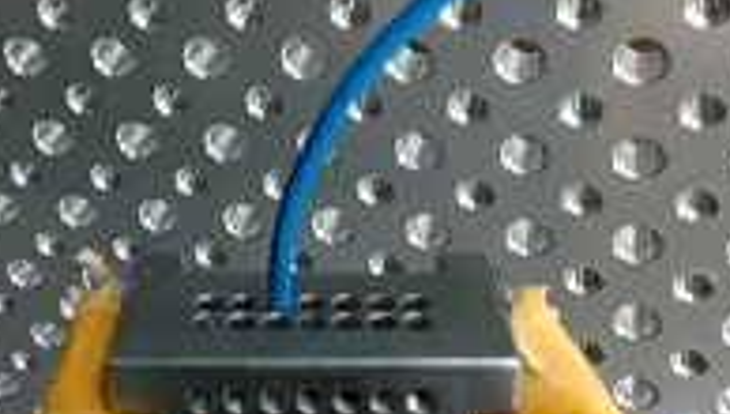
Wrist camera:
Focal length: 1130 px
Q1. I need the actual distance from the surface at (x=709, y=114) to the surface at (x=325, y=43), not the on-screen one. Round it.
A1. Approx. 7 centimetres

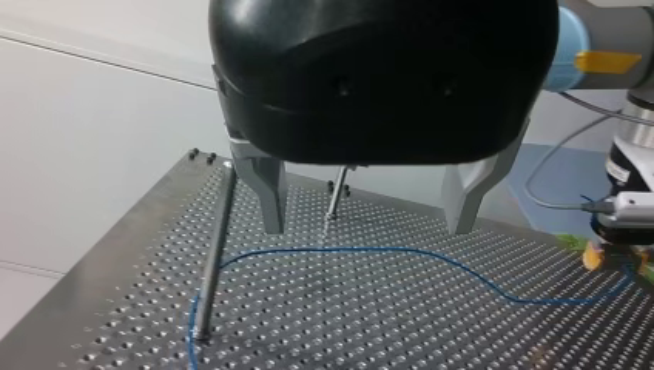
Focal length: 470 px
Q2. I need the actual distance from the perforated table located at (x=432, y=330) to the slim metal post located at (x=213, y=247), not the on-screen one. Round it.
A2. Approx. 25 centimetres

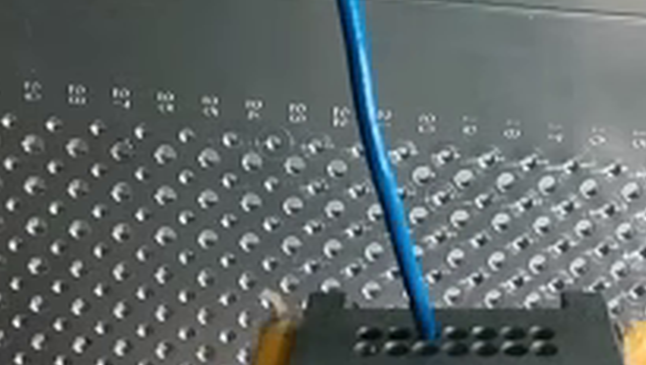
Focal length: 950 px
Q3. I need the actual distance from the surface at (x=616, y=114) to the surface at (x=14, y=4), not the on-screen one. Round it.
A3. Approx. 27 centimetres

